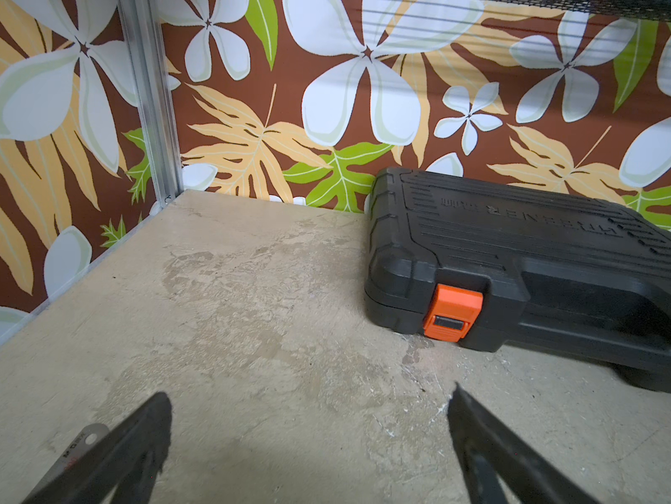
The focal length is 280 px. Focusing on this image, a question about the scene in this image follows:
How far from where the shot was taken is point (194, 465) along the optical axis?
174mm

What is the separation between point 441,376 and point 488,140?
1.211ft

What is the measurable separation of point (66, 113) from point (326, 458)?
41.6 cm

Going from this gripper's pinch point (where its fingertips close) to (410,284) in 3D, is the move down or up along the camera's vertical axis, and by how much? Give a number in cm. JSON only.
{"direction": "up", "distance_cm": 2.4}

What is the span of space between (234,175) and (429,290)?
401mm

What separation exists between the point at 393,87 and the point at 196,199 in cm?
35.0

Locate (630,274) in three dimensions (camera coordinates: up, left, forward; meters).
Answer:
(-0.019, -0.264, 0.278)

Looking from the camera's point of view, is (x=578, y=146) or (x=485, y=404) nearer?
(x=485, y=404)

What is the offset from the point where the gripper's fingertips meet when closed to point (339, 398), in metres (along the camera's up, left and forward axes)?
(-0.059, -0.010, 0.129)

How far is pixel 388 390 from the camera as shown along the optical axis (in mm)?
237

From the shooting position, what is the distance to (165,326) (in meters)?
0.250

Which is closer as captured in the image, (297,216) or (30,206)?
(30,206)

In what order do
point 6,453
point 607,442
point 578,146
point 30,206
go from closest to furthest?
point 6,453 < point 607,442 < point 30,206 < point 578,146

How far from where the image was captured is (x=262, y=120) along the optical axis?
452mm

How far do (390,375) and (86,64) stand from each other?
465mm

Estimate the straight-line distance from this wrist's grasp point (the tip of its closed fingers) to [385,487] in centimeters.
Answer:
13.2

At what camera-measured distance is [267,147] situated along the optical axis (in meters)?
0.474

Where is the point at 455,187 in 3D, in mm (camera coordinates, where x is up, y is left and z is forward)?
(87, -168, 416)

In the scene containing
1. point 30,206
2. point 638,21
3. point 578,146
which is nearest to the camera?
point 30,206

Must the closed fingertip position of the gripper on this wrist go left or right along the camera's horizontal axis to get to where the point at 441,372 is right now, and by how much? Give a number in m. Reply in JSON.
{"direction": "right", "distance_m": 0.100}

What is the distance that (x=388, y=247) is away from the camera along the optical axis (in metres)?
0.262

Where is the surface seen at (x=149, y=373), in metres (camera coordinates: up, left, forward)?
(-0.090, 0.148, 0.214)

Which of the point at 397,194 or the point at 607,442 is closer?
the point at 607,442

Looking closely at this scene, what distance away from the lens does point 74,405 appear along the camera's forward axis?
0.613 ft

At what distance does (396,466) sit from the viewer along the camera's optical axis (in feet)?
0.639

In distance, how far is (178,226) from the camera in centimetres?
38.0

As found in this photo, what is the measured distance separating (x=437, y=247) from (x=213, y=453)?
0.773 feet
